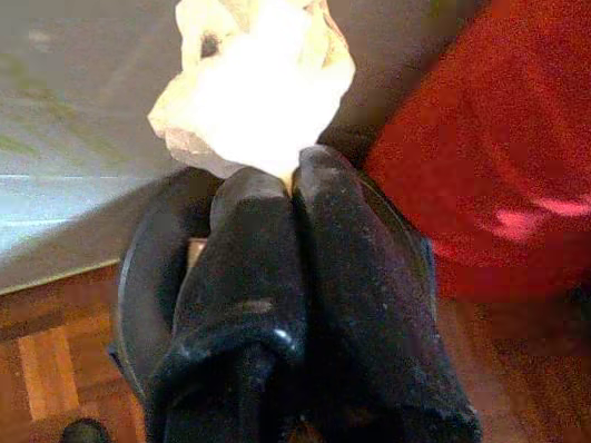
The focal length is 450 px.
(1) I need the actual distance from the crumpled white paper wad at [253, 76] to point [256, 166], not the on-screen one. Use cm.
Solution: 1.9 cm
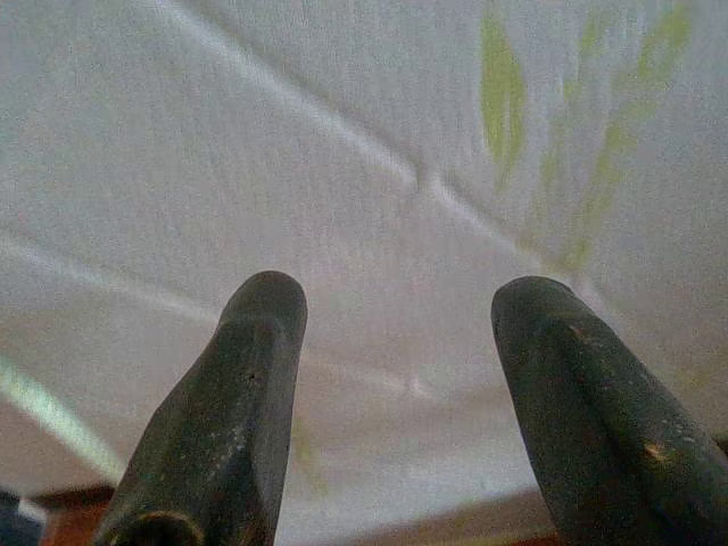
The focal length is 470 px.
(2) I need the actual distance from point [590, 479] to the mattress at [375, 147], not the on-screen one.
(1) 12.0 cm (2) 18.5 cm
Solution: 1
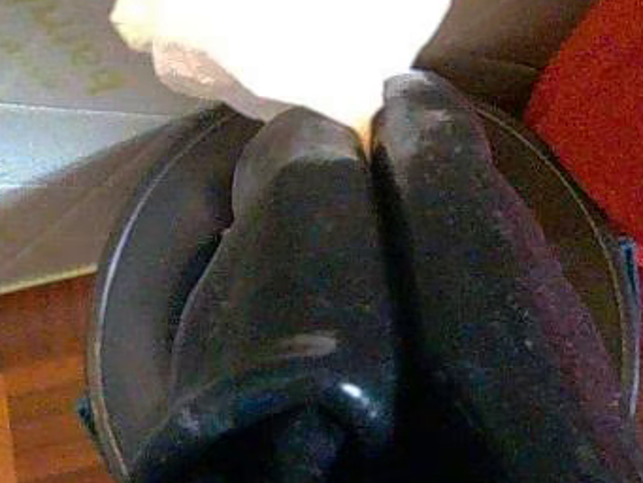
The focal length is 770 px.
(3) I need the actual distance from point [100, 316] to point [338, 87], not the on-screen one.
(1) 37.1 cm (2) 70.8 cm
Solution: 1
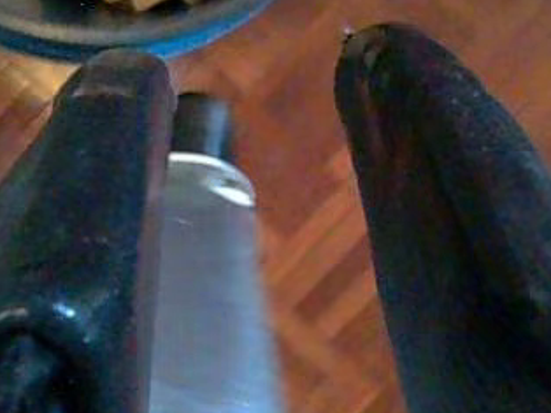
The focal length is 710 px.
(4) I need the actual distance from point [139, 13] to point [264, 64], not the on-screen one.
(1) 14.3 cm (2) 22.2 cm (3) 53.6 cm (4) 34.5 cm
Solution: 2
